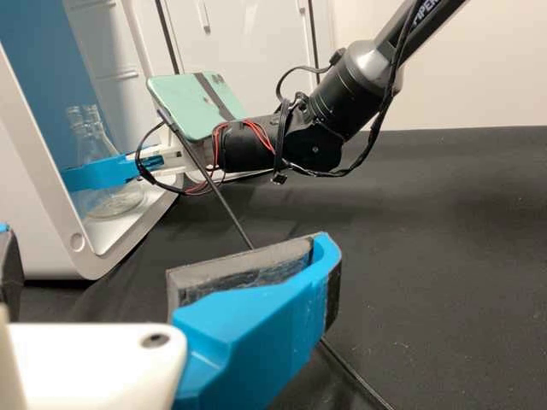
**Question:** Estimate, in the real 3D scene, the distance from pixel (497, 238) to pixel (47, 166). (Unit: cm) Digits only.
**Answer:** 42.3

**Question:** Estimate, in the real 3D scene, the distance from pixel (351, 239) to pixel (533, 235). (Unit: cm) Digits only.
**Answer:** 17.0

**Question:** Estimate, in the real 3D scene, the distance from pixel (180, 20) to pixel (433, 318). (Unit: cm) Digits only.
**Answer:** 46.3

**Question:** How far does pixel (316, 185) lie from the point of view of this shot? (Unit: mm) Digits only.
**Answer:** 550

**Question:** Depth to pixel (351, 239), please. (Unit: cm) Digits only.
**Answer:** 41.2

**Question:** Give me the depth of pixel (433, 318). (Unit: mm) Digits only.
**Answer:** 299

